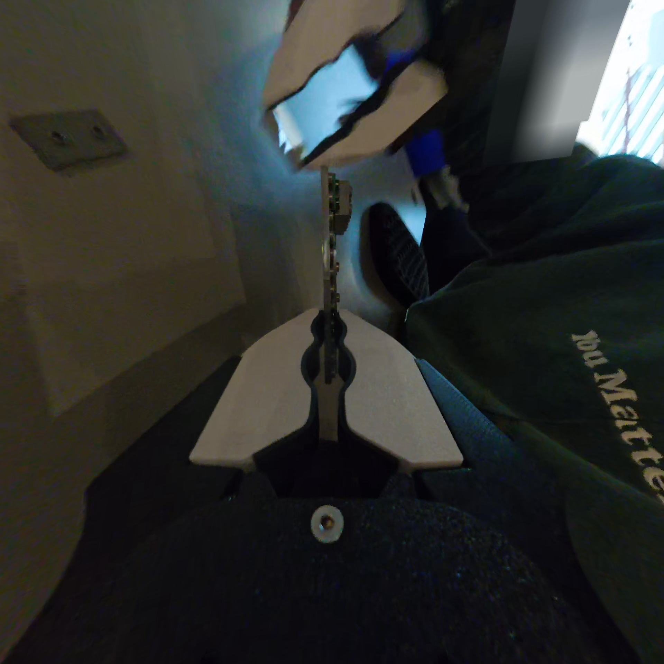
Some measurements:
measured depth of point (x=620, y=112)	3.60 m
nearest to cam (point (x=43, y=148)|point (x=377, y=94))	point (x=43, y=148)
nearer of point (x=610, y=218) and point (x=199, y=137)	point (x=199, y=137)
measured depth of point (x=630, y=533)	0.15 m
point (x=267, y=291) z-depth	0.18 m
